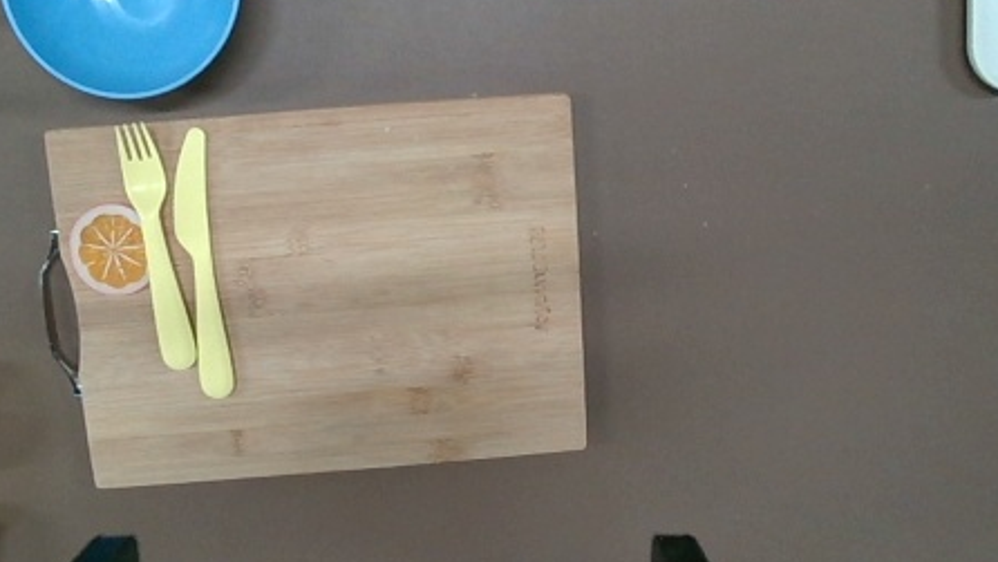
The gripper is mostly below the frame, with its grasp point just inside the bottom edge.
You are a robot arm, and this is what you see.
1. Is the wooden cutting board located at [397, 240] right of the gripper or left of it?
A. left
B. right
A.
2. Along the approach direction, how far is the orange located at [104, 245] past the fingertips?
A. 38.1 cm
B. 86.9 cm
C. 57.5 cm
A.
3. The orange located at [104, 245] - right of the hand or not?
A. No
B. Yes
A.
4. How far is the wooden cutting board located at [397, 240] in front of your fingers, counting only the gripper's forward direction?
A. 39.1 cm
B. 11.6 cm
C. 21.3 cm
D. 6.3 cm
A.
